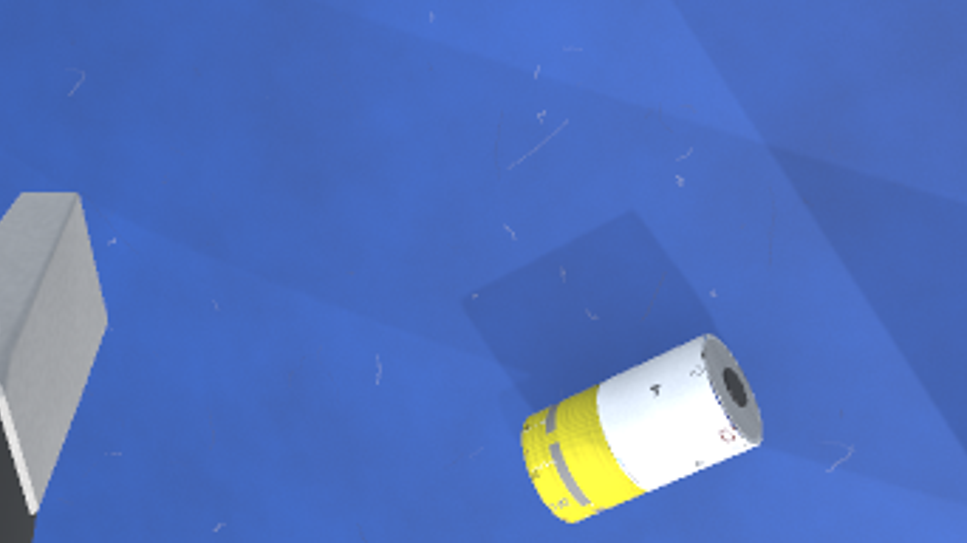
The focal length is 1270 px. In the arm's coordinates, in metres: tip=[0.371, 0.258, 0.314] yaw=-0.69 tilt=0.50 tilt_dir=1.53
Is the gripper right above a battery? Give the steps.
Battery: pixel (640, 431)
Spot straight below the gripper: (778, 18)
Offset right in the picture ≈ -0.030 m
Offset up in the picture ≈ -0.112 m
Picture right, in the arm's axes = (cos(yaw), sin(yaw)) = (cos(-0.69), sin(-0.69)) = (0.771, -0.637)
Picture up, in the arm's axes = (-sin(yaw), cos(yaw)) = (0.637, 0.771)
Move = offset right · picture right + offset up · picture up = -0.030 · (0.771, -0.637) + (-0.112) · (0.637, 0.771) = (-0.094, -0.067) m
Target = tip + move = (0.371, 0.258) + (-0.094, -0.067) = (0.277, 0.191) m
Distance to move = √((-0.094)² + (-0.067)²) = 0.115 m
Lined up (within 0.02 m)? 0.115 ≥ 0.02, so no
